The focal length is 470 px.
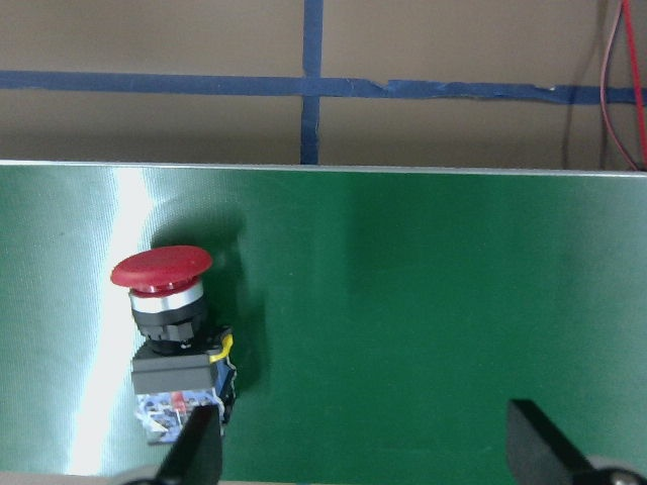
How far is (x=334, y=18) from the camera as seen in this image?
0.250 m

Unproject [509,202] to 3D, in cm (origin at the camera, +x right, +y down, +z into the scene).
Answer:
(7.8, -1.7, 19.9)

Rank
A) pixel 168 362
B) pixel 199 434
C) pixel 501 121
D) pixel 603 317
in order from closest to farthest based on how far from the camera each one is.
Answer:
pixel 199 434, pixel 168 362, pixel 603 317, pixel 501 121

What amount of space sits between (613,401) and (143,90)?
285mm

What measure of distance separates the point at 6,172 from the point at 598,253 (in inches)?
10.24

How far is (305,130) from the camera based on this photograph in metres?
0.262

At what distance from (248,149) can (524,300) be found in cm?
16.3

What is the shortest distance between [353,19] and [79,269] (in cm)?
18.5

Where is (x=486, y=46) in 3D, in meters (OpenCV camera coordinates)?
(0.086, -0.104, 0.250)

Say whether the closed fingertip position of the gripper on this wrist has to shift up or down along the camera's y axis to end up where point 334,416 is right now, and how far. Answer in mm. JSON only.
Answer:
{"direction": "down", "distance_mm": 24}

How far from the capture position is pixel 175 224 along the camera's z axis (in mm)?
206

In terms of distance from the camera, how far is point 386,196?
20.0 cm

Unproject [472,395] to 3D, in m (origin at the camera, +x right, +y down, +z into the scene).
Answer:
(0.068, 0.070, 0.216)

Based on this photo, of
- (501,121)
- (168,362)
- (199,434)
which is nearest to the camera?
(199,434)

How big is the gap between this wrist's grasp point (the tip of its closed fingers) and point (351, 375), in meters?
0.056

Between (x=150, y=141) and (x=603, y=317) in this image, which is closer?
(x=603, y=317)

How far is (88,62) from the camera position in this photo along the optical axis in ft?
0.847

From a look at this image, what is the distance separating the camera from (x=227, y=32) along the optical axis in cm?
25.3

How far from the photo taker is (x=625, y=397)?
0.214 meters

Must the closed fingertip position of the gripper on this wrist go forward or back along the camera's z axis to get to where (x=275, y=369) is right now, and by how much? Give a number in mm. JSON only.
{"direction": "forward", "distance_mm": 57}

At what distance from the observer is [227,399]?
8.03 inches

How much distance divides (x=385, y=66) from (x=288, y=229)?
0.371 feet

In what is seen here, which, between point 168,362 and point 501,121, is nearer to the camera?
point 168,362

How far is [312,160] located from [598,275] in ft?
0.500

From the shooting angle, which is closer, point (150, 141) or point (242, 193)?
point (242, 193)

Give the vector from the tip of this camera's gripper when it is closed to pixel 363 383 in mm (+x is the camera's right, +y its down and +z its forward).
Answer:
(6, 7, 57)

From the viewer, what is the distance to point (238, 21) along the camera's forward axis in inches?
9.92
